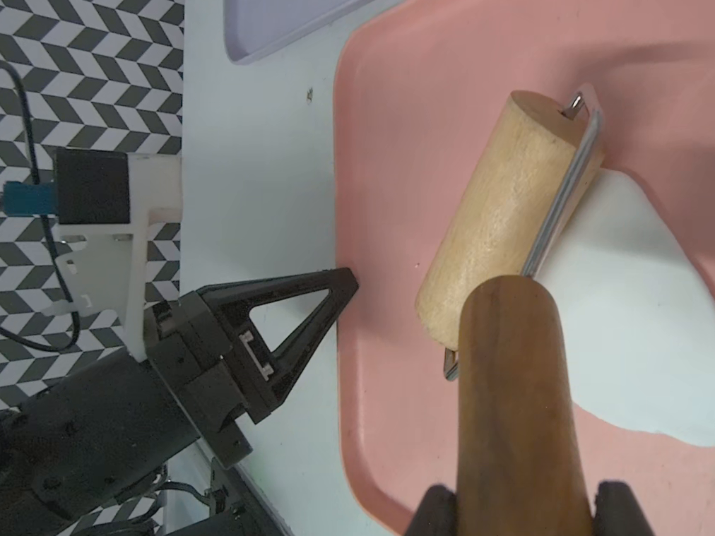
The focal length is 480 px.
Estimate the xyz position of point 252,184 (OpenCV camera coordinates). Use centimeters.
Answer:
(-8.6, -7.0, 45.7)

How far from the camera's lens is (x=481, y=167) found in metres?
0.165

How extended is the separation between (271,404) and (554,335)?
7.92 inches

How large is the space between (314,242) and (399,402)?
0.428 feet

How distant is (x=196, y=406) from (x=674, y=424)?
20.7 cm

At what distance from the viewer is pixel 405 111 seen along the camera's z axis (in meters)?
0.266

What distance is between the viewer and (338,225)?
0.322m

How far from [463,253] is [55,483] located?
0.214m

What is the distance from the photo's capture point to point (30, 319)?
681mm

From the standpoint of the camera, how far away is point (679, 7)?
13.6 cm

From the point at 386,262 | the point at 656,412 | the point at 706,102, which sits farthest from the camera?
the point at 386,262

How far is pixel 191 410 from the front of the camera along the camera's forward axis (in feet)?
0.824

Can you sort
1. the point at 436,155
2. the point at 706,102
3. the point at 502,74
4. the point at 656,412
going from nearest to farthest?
the point at 706,102 → the point at 656,412 → the point at 502,74 → the point at 436,155

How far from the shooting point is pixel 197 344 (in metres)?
0.257

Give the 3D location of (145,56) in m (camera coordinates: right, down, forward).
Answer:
(-0.244, -0.243, 0.650)

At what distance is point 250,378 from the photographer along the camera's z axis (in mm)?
268

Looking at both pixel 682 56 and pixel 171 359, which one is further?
pixel 171 359

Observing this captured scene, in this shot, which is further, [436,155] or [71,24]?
[71,24]

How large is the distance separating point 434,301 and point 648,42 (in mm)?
123

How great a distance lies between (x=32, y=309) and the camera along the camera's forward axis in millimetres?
680

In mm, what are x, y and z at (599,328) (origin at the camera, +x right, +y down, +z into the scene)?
(93, 23, 168)

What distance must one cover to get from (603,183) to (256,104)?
0.346m

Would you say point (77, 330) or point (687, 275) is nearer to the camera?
point (687, 275)
